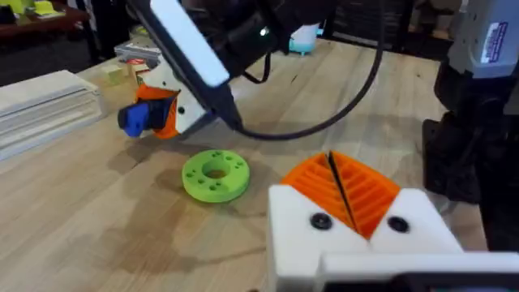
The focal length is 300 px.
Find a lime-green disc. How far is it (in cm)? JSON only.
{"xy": [215, 170], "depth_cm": 41.1}
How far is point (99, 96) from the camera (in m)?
0.482
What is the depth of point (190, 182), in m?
0.369
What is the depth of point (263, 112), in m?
0.555
